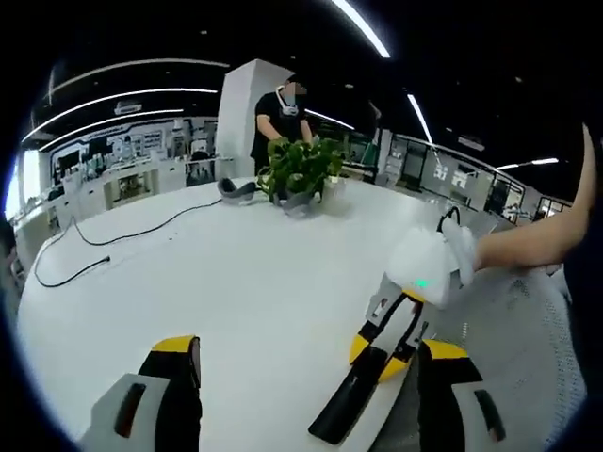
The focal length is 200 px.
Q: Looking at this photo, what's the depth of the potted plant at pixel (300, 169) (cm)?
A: That's 70.4 centimetres.
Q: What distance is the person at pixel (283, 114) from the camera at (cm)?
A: I'd say 126.8 centimetres.
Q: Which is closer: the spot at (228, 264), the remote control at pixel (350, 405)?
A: The remote control at pixel (350, 405) sits closer.
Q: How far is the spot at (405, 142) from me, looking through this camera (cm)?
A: I'd say 521.5 centimetres.
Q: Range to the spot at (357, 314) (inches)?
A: Looks like 12.6 inches.
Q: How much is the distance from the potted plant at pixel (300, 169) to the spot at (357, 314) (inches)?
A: I'd say 22.2 inches.
